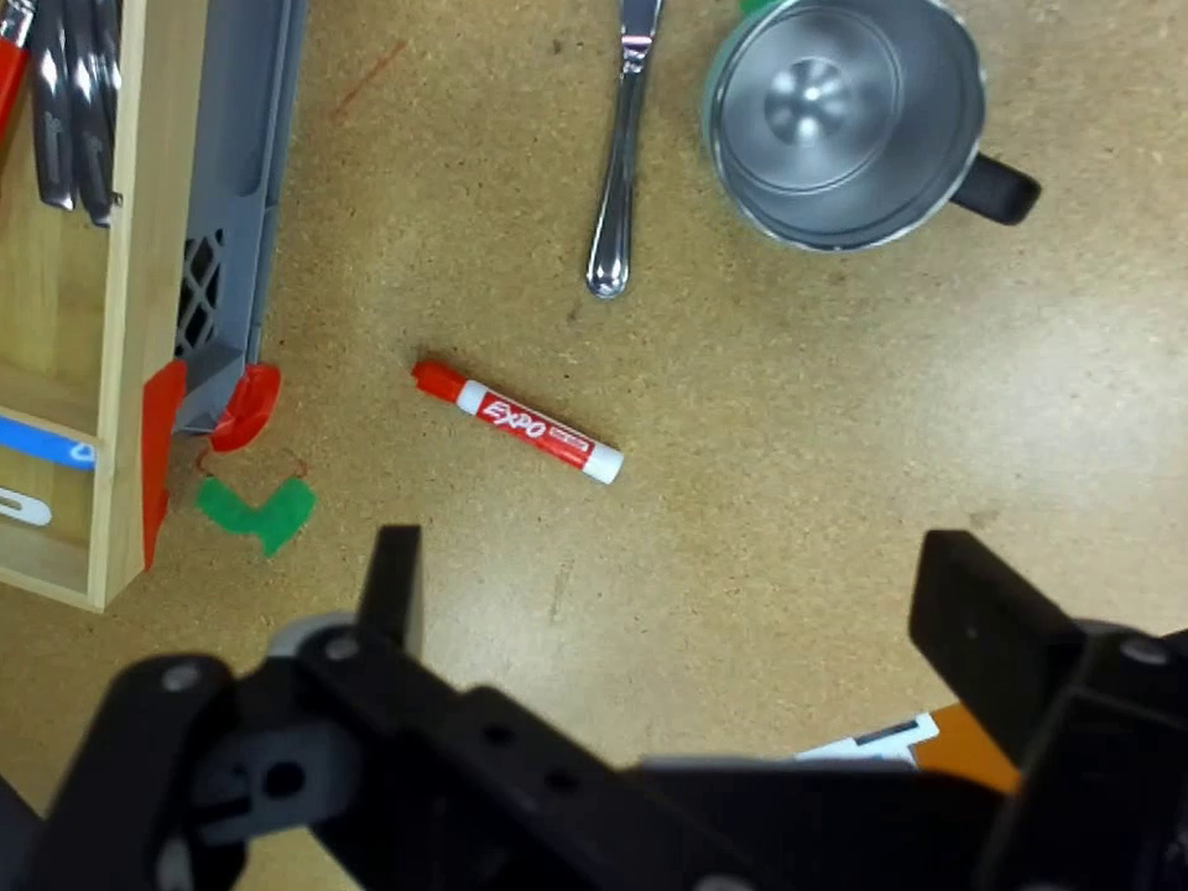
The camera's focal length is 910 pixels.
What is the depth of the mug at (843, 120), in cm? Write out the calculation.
Real size ≈ 10.9 cm
Edges: (708, 144), (985, 96)
Apparent size = √((985 − 708)² + (144 − 96)²) = 281 px
Depth = focal length × real size / apparent size = 910 × 10.9 / 281 = 35.3 cm
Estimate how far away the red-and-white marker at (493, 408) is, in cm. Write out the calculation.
Real size ≈ 12.6 cm
Edges: (412, 368), (619, 471)
Apparent size = √((619 − 412)² + (471 − 368)²) = 231 px
Depth = focal length × real size / apparent size = 910 × 12.6 / 231 = 49.6 cm
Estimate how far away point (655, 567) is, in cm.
54.1
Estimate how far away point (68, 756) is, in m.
0.717
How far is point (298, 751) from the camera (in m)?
0.113
